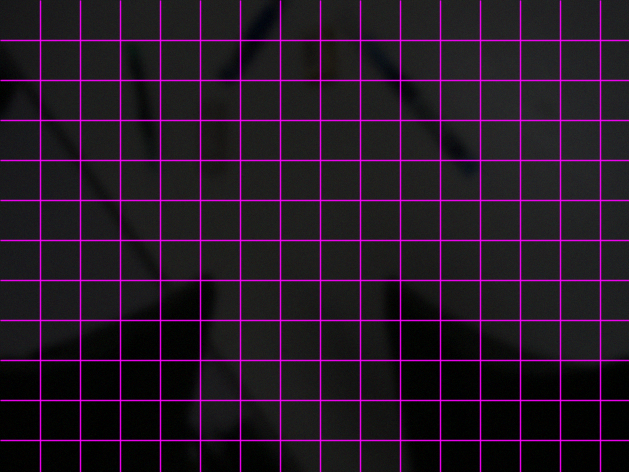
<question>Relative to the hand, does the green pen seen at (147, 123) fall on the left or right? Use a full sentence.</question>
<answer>The side of the gripper that the green pen seen at (147, 123) is on is the left.</answer>
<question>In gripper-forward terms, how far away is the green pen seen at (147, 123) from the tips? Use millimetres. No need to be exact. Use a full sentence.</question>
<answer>Counting only the direction the gripper points, the green pen seen at (147, 123) is ahead of the jaw tips by 208 mm.</answer>
